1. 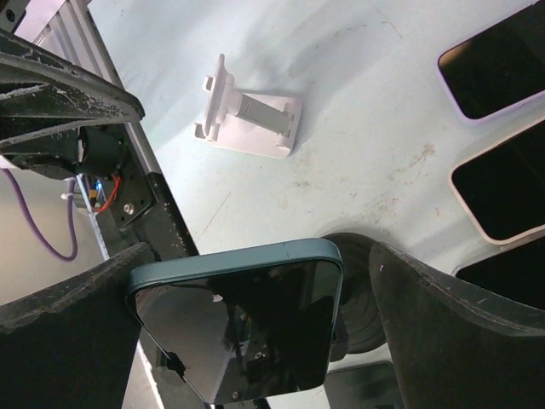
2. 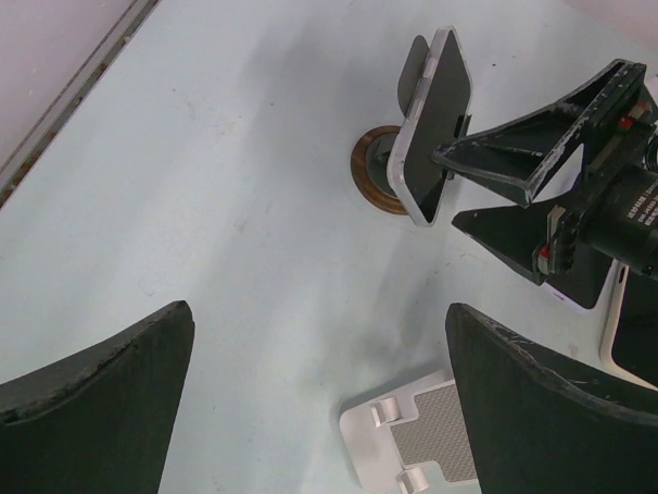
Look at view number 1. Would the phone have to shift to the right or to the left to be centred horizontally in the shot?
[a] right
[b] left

b

